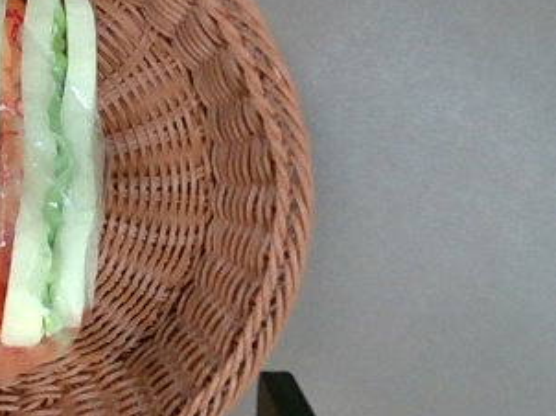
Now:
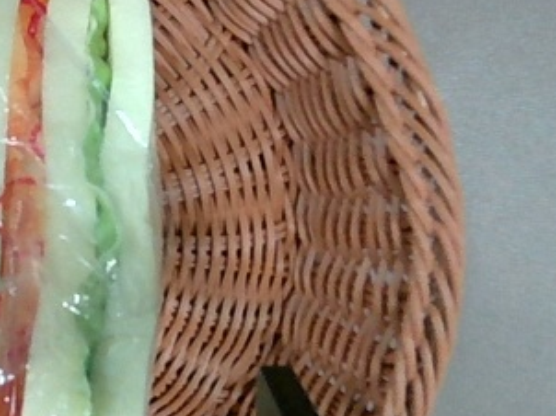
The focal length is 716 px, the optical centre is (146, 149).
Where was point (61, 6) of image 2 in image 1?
[33, 17]
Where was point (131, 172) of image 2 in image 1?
[79, 124]
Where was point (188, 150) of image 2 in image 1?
[130, 115]
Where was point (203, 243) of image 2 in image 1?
[143, 182]
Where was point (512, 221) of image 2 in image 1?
[374, 162]
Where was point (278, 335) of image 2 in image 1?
[204, 250]
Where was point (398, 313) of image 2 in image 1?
[272, 221]
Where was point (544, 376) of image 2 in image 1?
[405, 277]
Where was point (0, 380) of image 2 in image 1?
out of view
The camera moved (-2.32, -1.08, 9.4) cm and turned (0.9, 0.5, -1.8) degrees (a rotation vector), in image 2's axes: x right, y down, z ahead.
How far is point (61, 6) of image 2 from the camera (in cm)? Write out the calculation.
Same point in image 1: (33, 17)
Lens distortion: small
With the camera's turn undone = (33, 17) rotated by (-0.9, -0.5, 1.8) degrees = (31, 25)
Shift in x = 31 - 61 = -30 px
Pixels from centre = 31 - 146 = -115 px
Depth = (focal length × move right - pixels from centre × move ahead) / shift = (716 × (-2.32) - (-115) × 9.4) / (-30) = (-1661.12 - (-1081)) / (-30) = -580.12 / (-30) = 19.3 cm
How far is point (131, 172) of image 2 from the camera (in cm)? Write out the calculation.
Same point in image 1: (79, 124)
Lens distortion: small
With the camera's turn undone = (79, 124) rotated by (-0.9, -0.5, 1.8) degrees = (73, 133)
Shift in x = 73 - 131 = -58 px
Pixels from centre = 73 - 146 = -73 px
Depth = (focal length × move right - pixels from centre × move ahead) / shift = (716 × (-2.32) - (-73) × 9.4) / (-58) = (-1661.12 - (-686.2)) / (-58) = -974.92 / (-58) = 16.8 cm
